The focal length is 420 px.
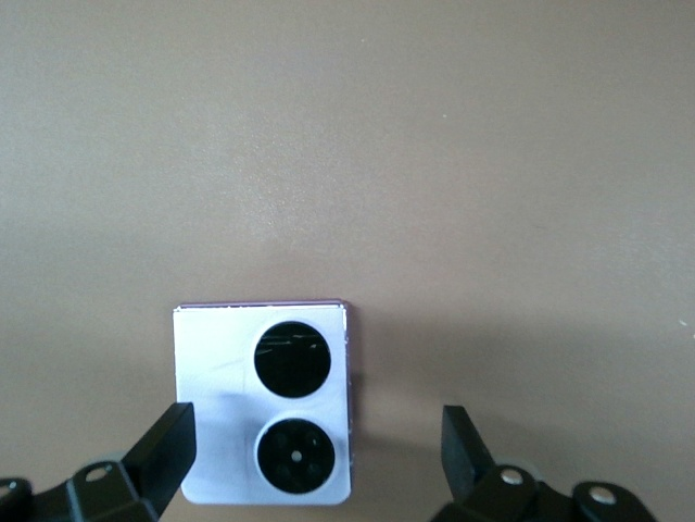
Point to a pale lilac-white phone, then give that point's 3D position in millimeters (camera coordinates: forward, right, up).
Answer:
[263,404], at (175, -36, -59)

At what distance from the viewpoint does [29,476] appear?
199mm

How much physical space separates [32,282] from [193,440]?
0.394 feet

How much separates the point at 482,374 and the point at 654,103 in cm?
14.0

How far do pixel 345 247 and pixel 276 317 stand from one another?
0.144ft

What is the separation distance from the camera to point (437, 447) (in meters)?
0.186

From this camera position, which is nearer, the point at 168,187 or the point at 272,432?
the point at 272,432

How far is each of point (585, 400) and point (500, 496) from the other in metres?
0.108

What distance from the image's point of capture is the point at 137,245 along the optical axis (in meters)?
0.197

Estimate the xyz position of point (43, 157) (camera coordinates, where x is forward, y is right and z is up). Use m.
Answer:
(0.200, -0.147, 0.051)

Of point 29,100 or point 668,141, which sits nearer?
point 668,141

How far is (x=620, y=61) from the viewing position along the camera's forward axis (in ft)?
0.597

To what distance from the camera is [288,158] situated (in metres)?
0.192

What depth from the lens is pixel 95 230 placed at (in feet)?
0.649

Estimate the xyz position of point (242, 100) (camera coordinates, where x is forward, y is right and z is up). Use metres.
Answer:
(0.193, -0.050, 0.075)

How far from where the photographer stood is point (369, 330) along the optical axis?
0.190 m

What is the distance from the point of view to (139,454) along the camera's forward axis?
11.6 cm
